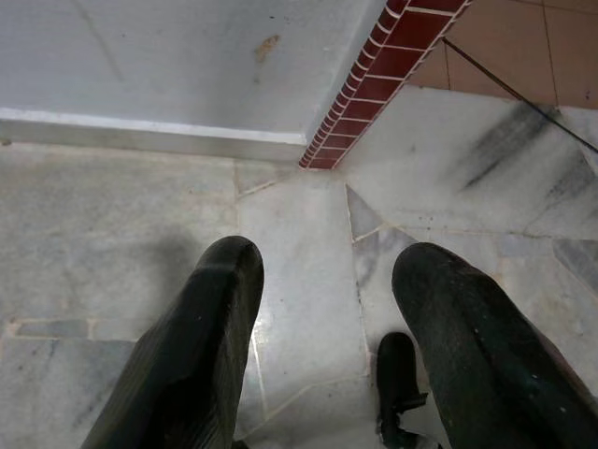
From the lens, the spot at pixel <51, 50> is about 43.1 cm away.
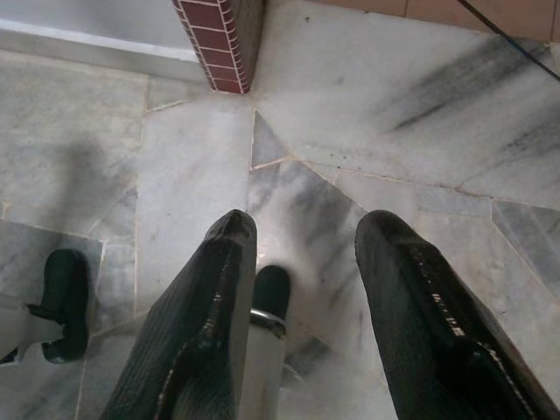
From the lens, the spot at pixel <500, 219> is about 65.6 cm away.
